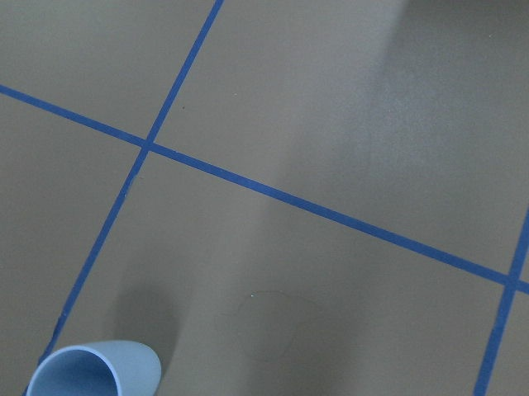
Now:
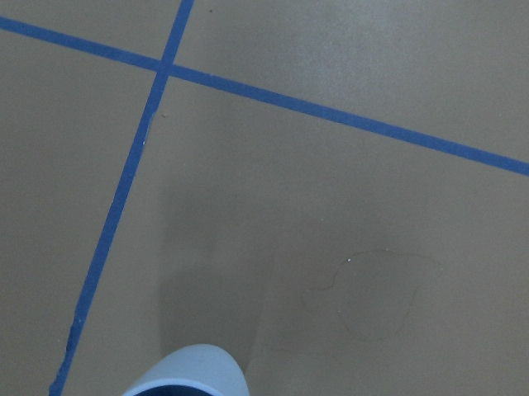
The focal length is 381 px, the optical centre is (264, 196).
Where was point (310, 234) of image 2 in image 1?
[228, 273]
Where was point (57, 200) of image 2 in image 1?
[65, 229]
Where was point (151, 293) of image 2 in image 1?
[113, 301]
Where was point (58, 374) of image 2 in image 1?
[45, 349]
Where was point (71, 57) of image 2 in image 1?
[90, 135]
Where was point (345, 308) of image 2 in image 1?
[245, 332]
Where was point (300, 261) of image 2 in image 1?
[218, 292]
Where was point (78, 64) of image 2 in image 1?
[93, 140]
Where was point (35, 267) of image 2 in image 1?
[44, 273]
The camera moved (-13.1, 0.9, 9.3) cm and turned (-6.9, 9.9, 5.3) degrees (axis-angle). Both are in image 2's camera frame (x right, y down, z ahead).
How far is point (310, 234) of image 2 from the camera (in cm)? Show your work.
Match in image 1: (228, 273)
Lens distortion: small
With the camera's turn undone = (228, 273) rotated by (6.9, -9.9, -5.3) degrees = (166, 234)
Disparity in x = 166 - 310 = -144 px
Pixels from centre = 166 - 264 = -98 px
Depth = (focal length × move right - pixels from centre × move ahead) / disparity = (381 × (-13.1) - (-98) × 9.3) / (-144) = (-4991.1 - (-911.4)) / (-144) = -4079.7 / (-144) = 28.3 cm
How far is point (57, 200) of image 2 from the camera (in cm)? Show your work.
Match in image 1: (65, 229)
Lens distortion: small
With the camera's turn undone = (65, 229) rotated by (6.9, -9.9, -5.3) degrees = (-24, 208)
Disparity in x = -24 - 57 = -81 px
Pixels from centre = -24 - 264 = -288 px
Depth = (focal length × move right - pixels from centre × move ahead) / disparity = (381 × (-13.1) - (-288) × 9.3) / (-81) = (-4991.1 - (-2678.4)) / (-81) = -2312.7 / (-81) = 28.6 cm
